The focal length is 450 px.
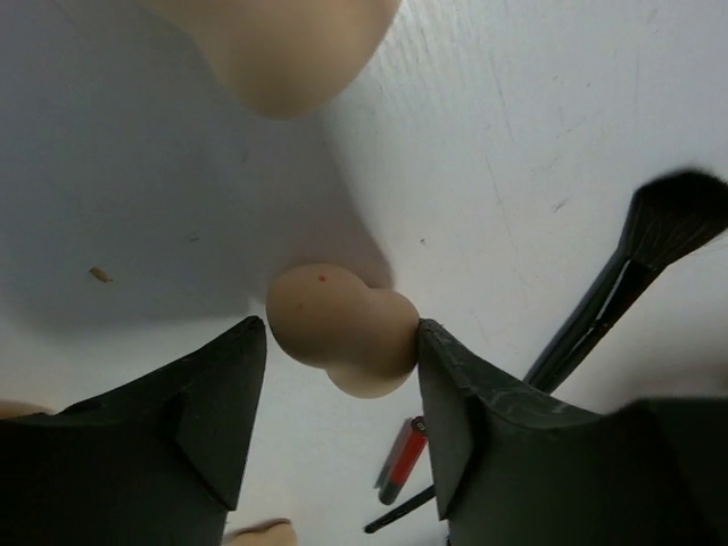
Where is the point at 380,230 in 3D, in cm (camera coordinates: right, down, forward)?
(0.8, -1.5, 14.6)

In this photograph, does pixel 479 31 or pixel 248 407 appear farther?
pixel 248 407

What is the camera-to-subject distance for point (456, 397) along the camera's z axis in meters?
0.09

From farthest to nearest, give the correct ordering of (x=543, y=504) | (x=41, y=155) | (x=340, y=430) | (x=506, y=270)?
(x=340, y=430) > (x=506, y=270) > (x=41, y=155) > (x=543, y=504)

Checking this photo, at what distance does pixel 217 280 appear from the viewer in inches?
5.60

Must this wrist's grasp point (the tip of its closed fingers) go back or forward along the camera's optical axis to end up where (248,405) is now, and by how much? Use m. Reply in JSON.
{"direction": "back", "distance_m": 0.021}

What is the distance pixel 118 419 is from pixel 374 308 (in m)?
0.08

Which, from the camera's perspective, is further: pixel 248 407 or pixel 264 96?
pixel 248 407

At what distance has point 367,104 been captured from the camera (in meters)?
0.11

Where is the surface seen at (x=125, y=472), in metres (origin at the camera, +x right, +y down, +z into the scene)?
(-0.032, 0.027, 0.062)

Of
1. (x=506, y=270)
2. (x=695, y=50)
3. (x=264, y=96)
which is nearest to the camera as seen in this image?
(x=264, y=96)

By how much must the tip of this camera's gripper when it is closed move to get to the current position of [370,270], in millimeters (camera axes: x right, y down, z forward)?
(11, -19, 8)

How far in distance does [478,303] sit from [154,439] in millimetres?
147

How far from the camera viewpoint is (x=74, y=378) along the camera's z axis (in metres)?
0.16

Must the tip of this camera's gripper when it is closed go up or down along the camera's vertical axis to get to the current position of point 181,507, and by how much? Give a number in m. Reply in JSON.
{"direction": "down", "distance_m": 0.026}

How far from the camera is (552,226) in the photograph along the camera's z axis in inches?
6.58

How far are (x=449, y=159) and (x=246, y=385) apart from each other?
0.288ft

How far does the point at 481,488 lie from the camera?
7.3 cm

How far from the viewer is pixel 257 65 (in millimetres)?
73

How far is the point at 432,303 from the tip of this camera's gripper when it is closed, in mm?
49

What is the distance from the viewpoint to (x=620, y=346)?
0.26m

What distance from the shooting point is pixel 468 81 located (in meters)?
0.12

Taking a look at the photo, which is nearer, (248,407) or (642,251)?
(248,407)

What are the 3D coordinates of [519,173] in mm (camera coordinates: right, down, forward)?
(53, -34, 144)

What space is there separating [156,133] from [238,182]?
2.3cm

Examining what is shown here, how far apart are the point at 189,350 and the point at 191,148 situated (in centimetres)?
8.1
